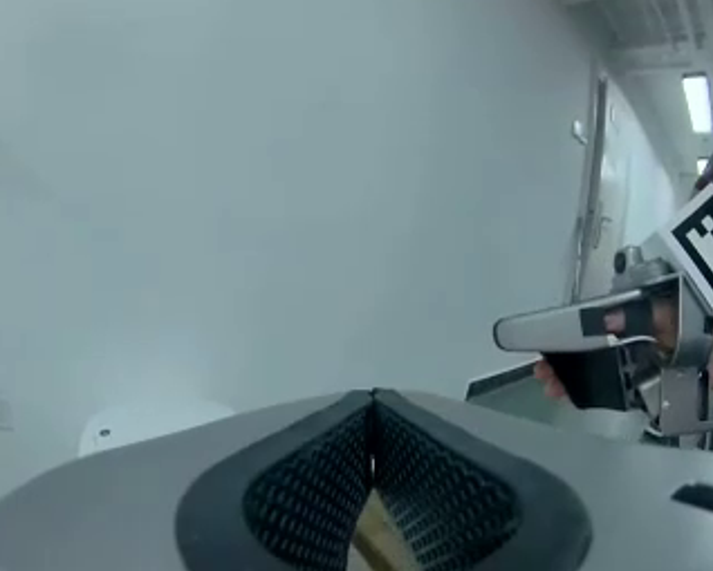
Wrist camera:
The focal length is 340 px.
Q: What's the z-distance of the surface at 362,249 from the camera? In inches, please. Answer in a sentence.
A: In camera coordinates, the surface at 362,249 has a depth of 40.3 in.
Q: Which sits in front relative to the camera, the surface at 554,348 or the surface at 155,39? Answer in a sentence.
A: Between the surface at 554,348 and the surface at 155,39, the one more in the foreground is the surface at 554,348.
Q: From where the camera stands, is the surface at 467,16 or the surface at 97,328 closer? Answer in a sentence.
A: For the surface at 467,16 versus the surface at 97,328, closer to the camera is the surface at 97,328.
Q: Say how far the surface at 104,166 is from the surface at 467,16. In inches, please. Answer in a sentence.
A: Measured in 3D, the distance from the surface at 104,166 to the surface at 467,16 is 52.7 in.
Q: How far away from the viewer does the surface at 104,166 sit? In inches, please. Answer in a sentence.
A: The surface at 104,166 appears at a camera distance of 23.9 in.
